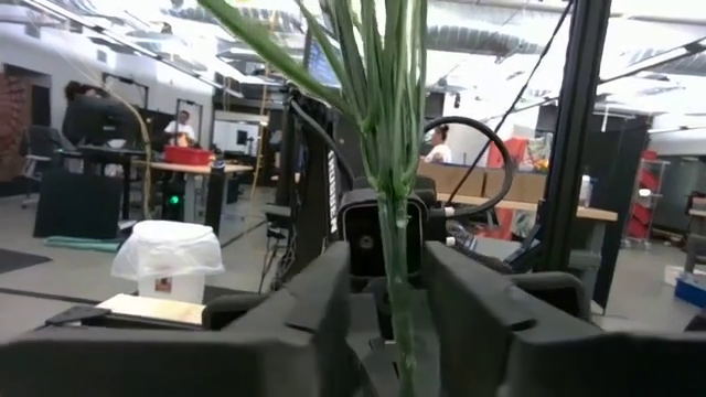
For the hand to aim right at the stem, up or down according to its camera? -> up
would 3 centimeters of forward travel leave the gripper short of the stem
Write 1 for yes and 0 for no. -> 0
